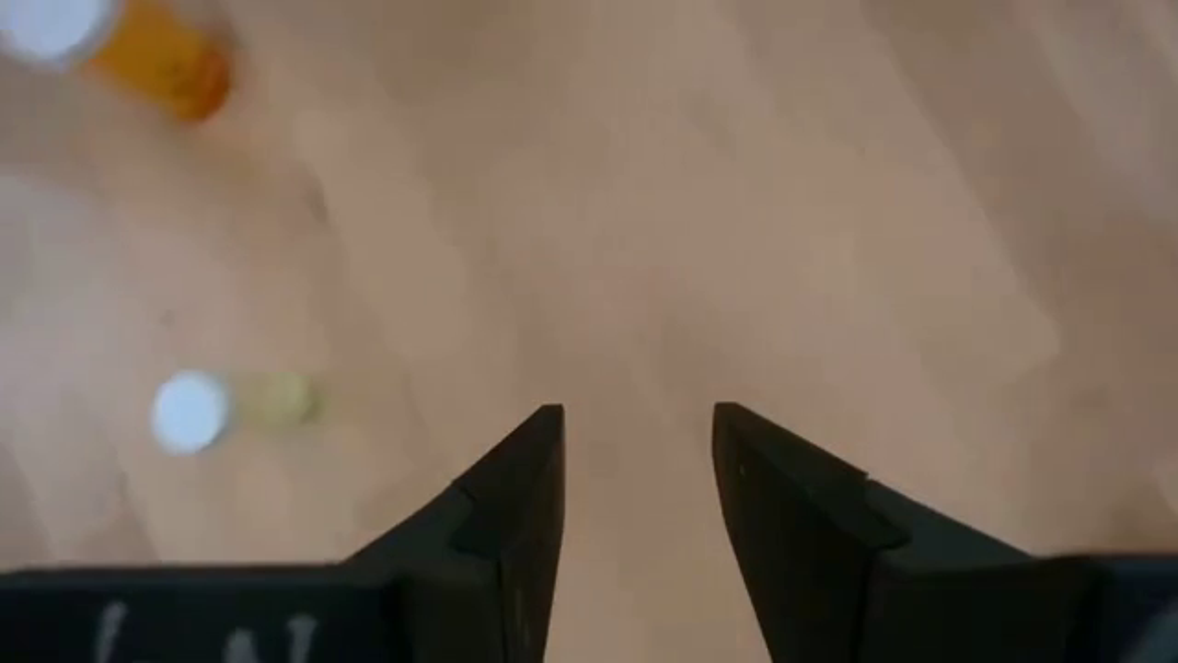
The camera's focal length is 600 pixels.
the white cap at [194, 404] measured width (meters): 0.025
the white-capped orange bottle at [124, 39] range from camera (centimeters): 21.5
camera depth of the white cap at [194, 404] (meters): 0.191
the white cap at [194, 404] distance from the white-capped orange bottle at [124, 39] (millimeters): 139
